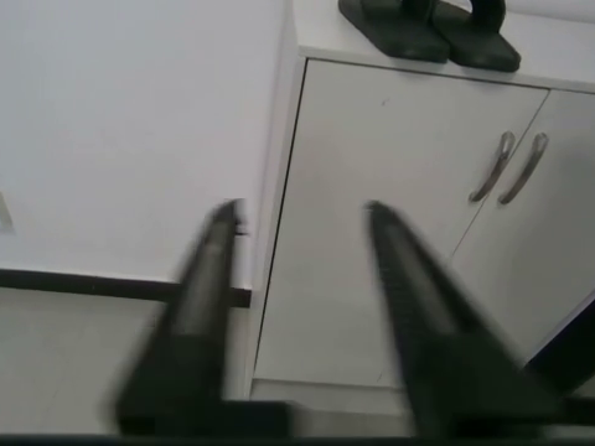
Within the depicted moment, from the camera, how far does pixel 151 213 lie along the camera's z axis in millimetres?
838

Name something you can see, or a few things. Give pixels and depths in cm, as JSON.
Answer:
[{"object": "black slippers", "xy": [430, 22], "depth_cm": 44.5}]

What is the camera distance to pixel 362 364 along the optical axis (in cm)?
76.8

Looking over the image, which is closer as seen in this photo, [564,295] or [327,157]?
[327,157]

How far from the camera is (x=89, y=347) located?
2.914 feet

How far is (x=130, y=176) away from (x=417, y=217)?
550 mm

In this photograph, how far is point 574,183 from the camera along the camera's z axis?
50.1cm

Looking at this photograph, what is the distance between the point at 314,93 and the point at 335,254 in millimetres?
231

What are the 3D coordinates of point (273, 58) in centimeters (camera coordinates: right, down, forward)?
(-4.0, -26.4, 65.0)

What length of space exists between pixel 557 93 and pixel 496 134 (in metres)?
0.065

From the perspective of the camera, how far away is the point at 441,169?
47.0 cm

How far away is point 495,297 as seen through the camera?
0.638 metres

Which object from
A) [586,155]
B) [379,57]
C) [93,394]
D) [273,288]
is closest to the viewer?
[379,57]

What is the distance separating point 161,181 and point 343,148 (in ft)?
1.547

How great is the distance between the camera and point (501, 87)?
412 mm

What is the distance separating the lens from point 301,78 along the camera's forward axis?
38.3 cm

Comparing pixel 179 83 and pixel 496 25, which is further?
pixel 179 83

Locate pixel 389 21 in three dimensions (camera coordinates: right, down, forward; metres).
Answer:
(0.093, -0.205, 0.419)
